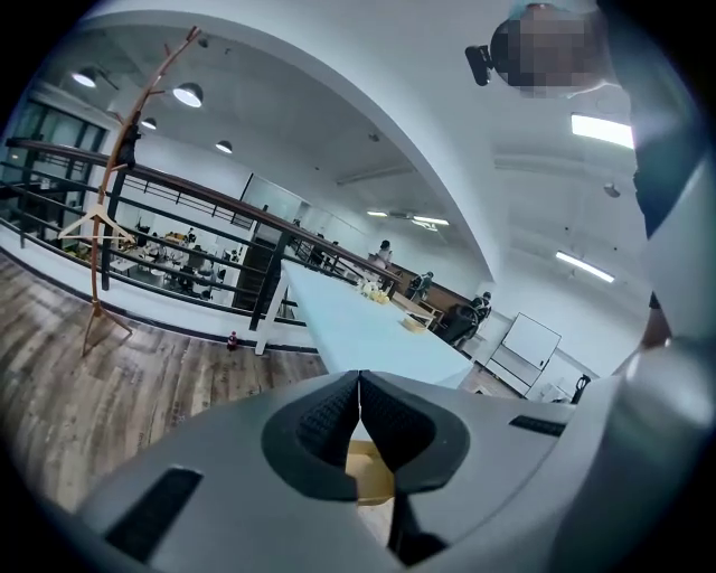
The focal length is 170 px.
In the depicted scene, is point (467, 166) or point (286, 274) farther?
point (467, 166)

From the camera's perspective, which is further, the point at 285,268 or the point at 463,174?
the point at 463,174

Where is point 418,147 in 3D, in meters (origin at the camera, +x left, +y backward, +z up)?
(-0.571, -1.231, 1.290)

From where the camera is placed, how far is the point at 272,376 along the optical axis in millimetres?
1020

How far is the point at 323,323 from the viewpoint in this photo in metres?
0.539

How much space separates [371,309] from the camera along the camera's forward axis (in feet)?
3.268

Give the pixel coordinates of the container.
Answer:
(370,472)

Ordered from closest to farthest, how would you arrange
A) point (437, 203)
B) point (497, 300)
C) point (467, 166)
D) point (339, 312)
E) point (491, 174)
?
point (339, 312), point (467, 166), point (491, 174), point (497, 300), point (437, 203)

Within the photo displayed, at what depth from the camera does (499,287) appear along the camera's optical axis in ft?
11.989

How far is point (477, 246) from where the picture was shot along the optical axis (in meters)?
2.538

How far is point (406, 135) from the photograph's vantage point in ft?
3.716

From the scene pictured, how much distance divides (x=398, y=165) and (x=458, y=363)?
4.364m

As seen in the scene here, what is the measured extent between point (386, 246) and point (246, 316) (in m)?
3.354

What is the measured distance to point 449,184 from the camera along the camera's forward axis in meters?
1.597

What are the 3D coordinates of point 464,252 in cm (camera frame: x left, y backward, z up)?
(-328.8, -457.6, 108.6)

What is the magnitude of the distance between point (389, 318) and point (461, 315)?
104.3 centimetres

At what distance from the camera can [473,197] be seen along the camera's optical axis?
1932 millimetres

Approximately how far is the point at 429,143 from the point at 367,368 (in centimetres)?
193.7
